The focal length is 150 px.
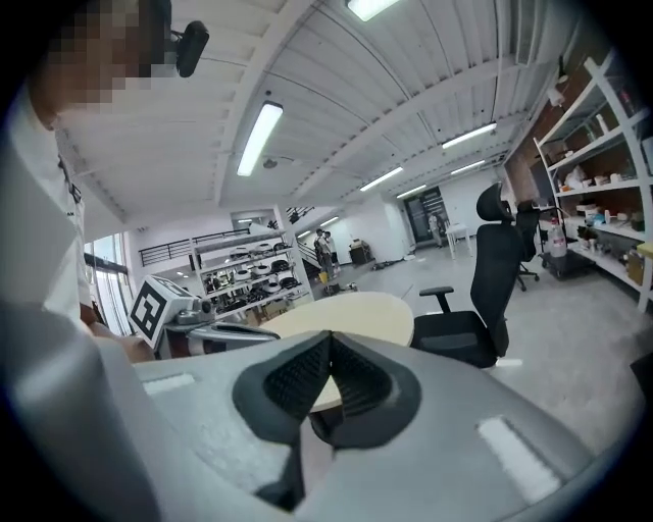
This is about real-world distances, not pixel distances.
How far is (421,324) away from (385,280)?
2.789m

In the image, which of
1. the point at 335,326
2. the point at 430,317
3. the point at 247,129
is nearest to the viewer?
the point at 335,326

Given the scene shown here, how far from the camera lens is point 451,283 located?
86.52 inches

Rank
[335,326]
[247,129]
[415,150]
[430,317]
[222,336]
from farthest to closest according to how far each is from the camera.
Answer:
1. [415,150]
2. [247,129]
3. [430,317]
4. [335,326]
5. [222,336]

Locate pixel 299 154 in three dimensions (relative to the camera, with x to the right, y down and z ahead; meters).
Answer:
(-0.547, -1.715, 2.256)

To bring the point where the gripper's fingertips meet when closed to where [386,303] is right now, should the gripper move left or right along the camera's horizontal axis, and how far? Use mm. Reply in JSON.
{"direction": "right", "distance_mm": 302}

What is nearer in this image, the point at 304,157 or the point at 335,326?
the point at 335,326

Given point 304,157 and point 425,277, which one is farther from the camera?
point 425,277

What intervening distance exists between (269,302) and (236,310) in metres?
0.628

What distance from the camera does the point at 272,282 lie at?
289.8 centimetres

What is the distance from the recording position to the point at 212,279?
18.379ft

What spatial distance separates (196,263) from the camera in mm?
1886

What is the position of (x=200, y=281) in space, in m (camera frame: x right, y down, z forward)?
(-1.995, 0.379, 1.890)

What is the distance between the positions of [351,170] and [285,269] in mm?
2687

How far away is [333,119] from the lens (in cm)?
166.9

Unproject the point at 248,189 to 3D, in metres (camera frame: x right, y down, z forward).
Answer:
(-1.695, -1.375, 2.732)

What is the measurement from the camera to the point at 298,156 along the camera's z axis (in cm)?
229.7

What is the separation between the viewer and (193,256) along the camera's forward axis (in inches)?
73.40

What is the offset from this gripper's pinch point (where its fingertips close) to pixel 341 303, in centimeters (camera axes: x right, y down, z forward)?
(7.0, 26.6, 91.8)

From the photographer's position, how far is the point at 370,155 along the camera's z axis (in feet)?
9.277

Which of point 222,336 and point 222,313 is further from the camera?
point 222,313

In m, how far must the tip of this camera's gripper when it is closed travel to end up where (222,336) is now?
0.119

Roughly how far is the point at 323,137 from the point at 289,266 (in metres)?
2.339

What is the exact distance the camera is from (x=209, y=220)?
6.082 metres

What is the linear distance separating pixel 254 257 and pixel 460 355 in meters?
2.815

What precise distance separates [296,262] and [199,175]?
2.364m

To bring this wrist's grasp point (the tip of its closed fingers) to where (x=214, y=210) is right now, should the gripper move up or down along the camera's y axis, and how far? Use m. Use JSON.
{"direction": "up", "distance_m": 0.973}
